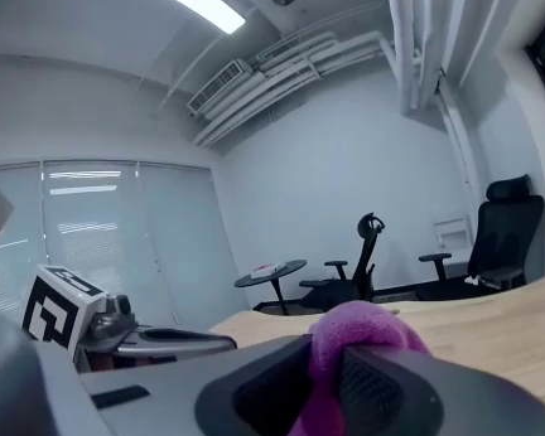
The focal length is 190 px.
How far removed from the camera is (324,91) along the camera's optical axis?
2.09 metres

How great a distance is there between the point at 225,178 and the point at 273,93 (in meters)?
1.42

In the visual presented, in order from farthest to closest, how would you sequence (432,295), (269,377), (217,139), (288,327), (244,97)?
1. (217,139)
2. (244,97)
3. (432,295)
4. (288,327)
5. (269,377)

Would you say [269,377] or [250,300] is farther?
[250,300]

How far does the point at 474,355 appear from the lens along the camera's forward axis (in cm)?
14.9

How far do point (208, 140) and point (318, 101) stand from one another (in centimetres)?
157.6

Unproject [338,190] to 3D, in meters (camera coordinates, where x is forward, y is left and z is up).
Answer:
(2.031, -0.723, 0.316)

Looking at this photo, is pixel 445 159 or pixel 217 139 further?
pixel 217 139

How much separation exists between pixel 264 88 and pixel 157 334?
96.91 inches

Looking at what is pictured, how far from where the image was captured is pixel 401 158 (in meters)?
1.63

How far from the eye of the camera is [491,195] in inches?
28.90

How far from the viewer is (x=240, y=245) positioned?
9.379ft

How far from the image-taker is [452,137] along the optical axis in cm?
111.6

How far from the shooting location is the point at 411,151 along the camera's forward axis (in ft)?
5.13

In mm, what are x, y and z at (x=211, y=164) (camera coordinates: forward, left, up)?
(2943, 938, 810)

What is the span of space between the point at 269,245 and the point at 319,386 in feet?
8.23

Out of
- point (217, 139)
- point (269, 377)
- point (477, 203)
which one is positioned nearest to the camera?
point (269, 377)

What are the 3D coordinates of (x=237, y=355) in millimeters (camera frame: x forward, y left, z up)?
(75, 19, -61)

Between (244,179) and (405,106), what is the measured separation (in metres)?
2.20

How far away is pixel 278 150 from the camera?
2478mm

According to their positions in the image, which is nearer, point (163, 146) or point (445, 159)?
point (445, 159)

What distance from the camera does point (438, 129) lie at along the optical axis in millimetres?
1390

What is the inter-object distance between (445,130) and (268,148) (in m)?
2.13
